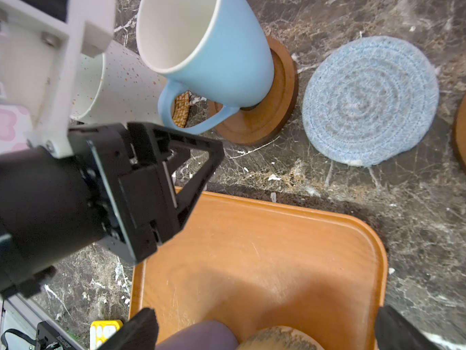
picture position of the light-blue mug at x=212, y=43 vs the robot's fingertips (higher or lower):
higher
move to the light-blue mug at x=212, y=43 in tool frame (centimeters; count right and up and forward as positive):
(-4, 10, 11)
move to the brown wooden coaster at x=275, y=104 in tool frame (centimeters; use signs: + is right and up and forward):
(1, 5, 18)
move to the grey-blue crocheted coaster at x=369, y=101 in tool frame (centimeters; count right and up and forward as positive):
(9, 6, 15)
